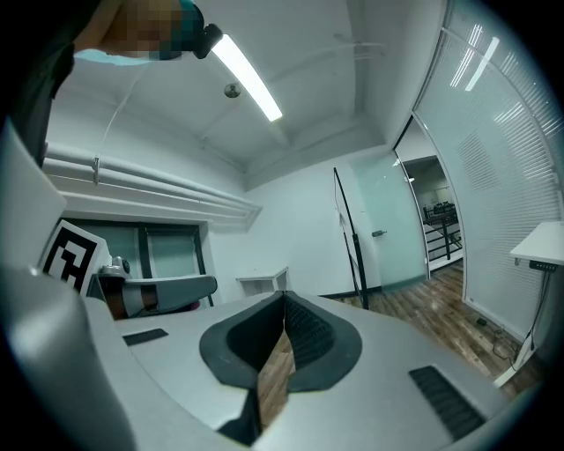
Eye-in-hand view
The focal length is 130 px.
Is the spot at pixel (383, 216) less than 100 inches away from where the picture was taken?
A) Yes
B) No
A
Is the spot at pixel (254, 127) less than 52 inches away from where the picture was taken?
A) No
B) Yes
A
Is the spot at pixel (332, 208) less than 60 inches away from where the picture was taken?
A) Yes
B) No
B
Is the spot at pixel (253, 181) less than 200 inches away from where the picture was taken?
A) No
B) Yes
B
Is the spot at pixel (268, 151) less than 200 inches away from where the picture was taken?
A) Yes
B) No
A
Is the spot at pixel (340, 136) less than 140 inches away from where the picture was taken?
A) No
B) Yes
B
